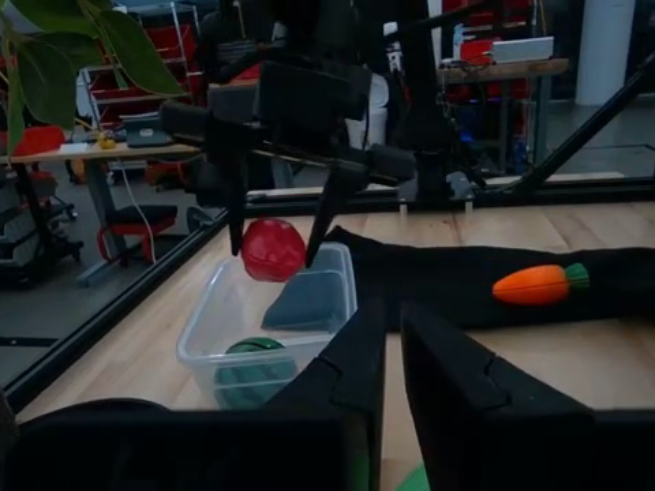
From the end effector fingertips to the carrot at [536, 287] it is 37.3 cm.
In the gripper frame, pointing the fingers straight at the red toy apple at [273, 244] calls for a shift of 6.9 cm to the left and 5.0 cm down.
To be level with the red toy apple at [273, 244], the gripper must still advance 20.4 cm.
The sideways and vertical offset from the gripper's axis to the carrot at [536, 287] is 17.2 cm to the right and 13.0 cm down.
